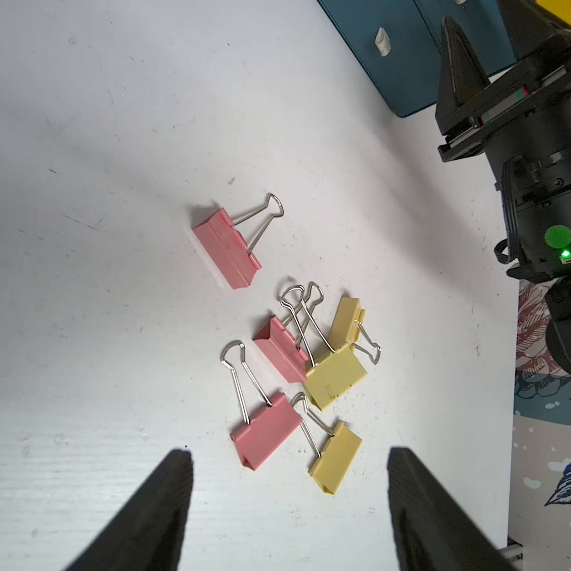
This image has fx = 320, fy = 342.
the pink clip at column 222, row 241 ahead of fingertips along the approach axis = 147 mm
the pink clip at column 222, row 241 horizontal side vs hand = left
